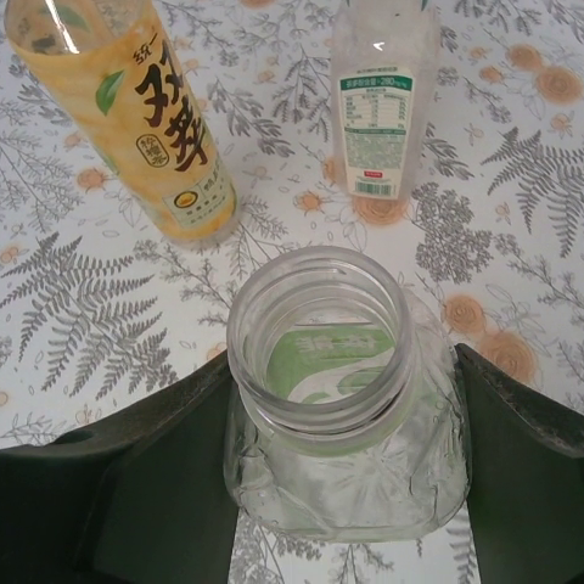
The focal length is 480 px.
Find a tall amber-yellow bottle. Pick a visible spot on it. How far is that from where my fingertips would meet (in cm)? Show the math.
Where the fingertips would meet: at (353, 351), depth ~ 14.9 cm
Tall amber-yellow bottle: at (104, 55), depth ~ 20.0 cm
Ahead = object depth - fingertip depth = 20.0 - 14.9 = 5.1 cm
Right of the fingertips ~ -10.6 cm
Down from the fingertips ~ -11.8 cm
Distance = sqrt(ahead**2 + right**2 + down**2) = sqrt(5.1**2 + (-10.6)**2 + (-11.8)**2) = 16.7 cm
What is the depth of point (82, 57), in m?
0.197
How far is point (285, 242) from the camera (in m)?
0.353
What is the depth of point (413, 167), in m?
0.332
